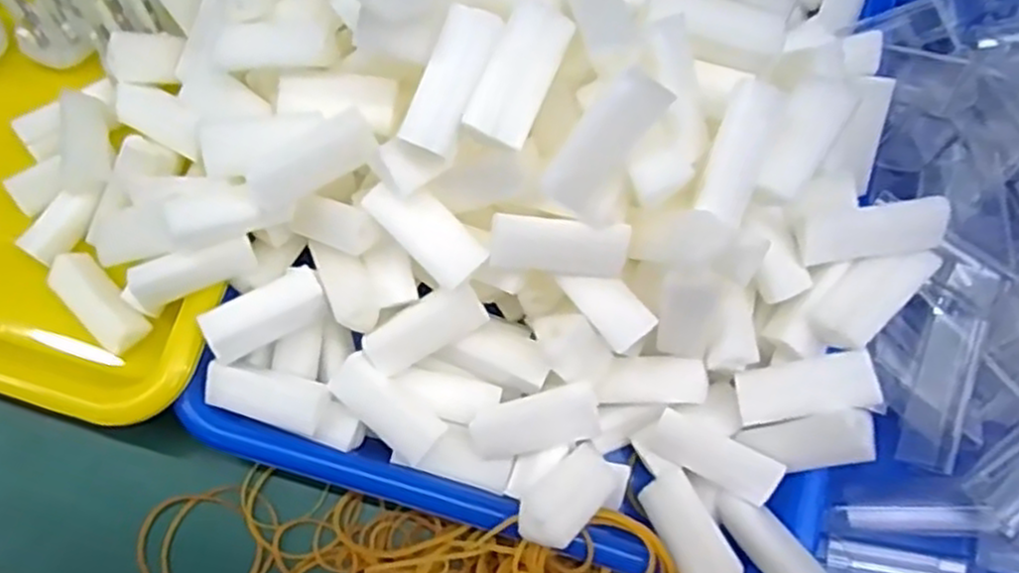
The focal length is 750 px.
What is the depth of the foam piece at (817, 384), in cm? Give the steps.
Edges: (736, 398), (877, 378)
Physical size: about 5.0 cm
Size in the image = sqrt((877 - 736)^2 + (398 - 378)^2) = 142 px
Distance from the camera = focal length * physical size / size in the image = 750 * 5.0 / 142 = 26.4 cm
